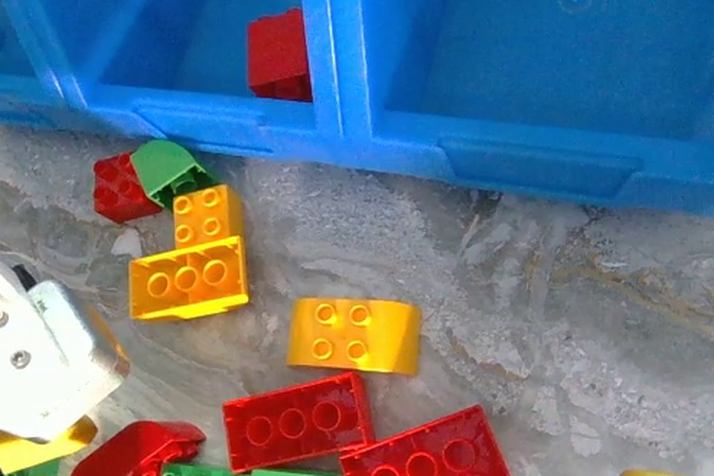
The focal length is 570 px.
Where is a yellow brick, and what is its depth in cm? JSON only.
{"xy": [336, 332], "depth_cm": 25.5}
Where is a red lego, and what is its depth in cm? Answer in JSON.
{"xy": [439, 462], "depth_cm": 23.0}
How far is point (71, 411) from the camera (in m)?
0.180
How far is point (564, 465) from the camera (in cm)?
23.3
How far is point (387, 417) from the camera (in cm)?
25.9
